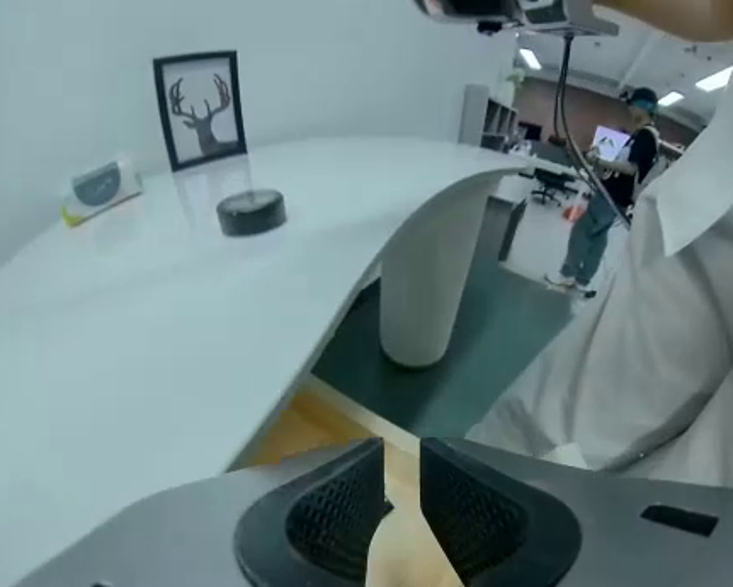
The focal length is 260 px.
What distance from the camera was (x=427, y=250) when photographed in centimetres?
63.3

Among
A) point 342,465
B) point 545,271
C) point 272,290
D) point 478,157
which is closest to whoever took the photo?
point 342,465

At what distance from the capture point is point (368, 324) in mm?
1169

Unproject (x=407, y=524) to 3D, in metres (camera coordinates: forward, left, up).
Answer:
(0.202, -0.037, -0.237)

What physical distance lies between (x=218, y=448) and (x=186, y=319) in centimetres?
7.0

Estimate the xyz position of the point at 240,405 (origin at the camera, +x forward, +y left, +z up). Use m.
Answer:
(0.078, 0.043, -0.037)

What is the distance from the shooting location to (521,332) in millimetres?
1133

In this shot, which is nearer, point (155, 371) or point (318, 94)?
point (155, 371)

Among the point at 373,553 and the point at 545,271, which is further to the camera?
the point at 545,271

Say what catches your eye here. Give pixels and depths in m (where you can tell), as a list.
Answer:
- round dark case (250, 213): 0.165 m
- white round table leg (427, 290): 0.723 m
- tissue box (101, 189)

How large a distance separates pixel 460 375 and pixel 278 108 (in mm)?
1093

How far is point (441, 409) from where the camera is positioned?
2.846 feet

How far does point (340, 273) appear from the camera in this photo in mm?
137

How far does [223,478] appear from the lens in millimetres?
61

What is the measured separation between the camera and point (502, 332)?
113.5cm

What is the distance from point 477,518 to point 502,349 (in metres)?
1.18

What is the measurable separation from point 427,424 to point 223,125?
102.0 cm

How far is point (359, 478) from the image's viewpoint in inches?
3.17
